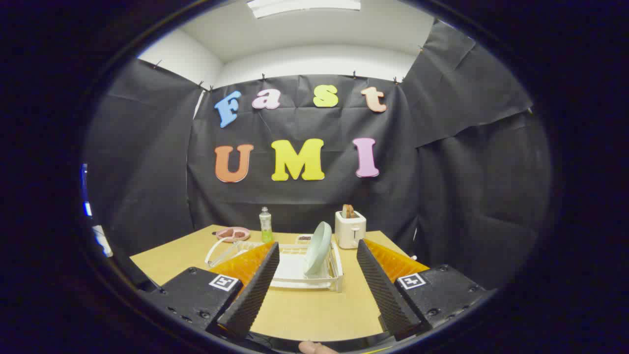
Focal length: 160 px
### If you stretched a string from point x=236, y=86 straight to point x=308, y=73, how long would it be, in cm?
66.8 centimeters

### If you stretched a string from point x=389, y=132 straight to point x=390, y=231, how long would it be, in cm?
83.1 centimeters

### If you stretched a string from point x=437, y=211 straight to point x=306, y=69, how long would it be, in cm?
163.9 centimeters

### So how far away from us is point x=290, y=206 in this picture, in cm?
101.6 centimeters

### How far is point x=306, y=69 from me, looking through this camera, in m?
1.065 meters

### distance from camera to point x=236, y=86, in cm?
102.9 centimeters

